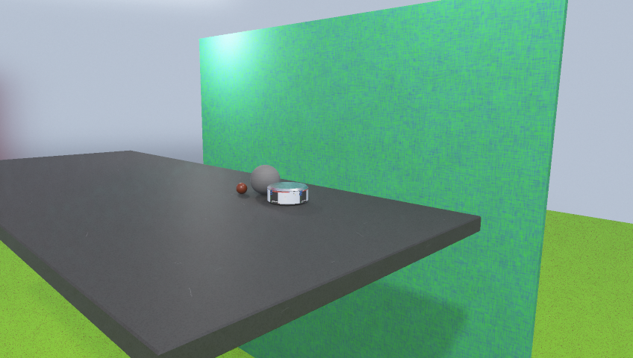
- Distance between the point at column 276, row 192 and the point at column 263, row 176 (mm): 88 mm
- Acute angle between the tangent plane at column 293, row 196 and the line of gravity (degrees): 0 deg
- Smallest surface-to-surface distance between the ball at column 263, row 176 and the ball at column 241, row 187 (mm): 12 mm
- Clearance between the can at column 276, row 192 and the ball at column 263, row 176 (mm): 14 mm
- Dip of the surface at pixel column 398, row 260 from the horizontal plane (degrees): 90 deg
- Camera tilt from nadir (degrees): 80 deg
